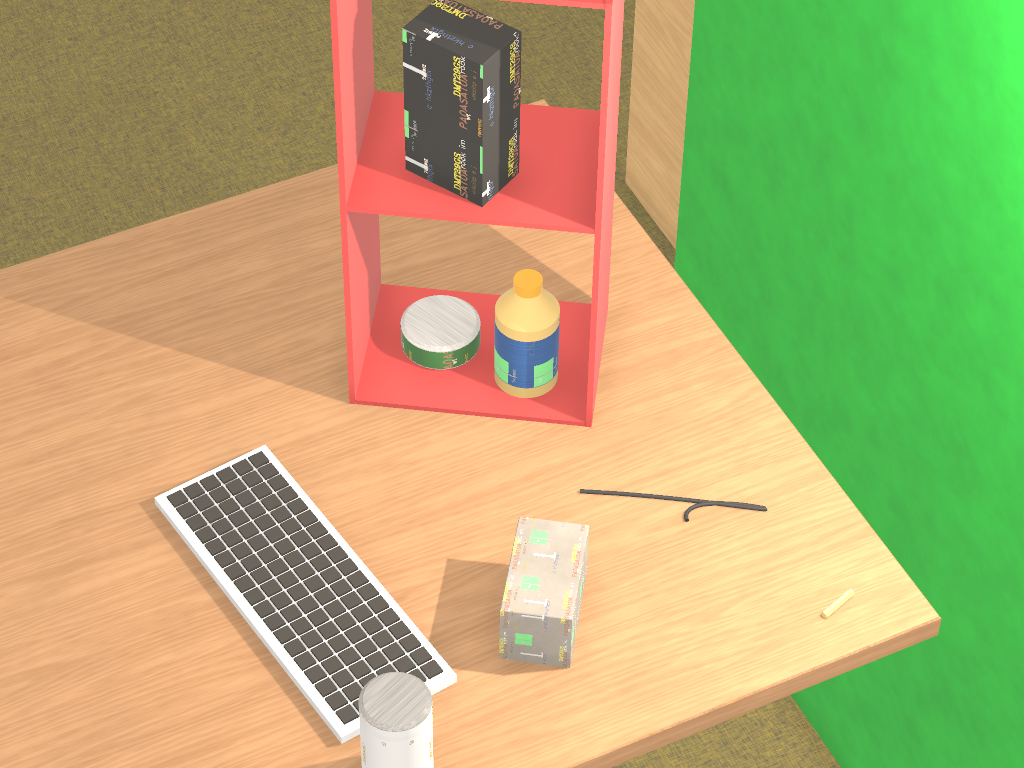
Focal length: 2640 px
whats closer to the camera the spot at (572, 49) or the box at (543, 592)
Answer in a sentence.
Comparing the spot at (572, 49) with the box at (543, 592), the nearer to the camera is the box at (543, 592).
How far away from the viewer does the keyboard at (299, 585) sit? Answer in a sentence.
In camera coordinates, the keyboard at (299, 585) has a depth of 259 cm.
In the actual world, the keyboard at (299, 585) is how far from the box at (543, 592)? Answer in a sentence.
The direct distance between the keyboard at (299, 585) and the box at (543, 592) works out to 25 cm.
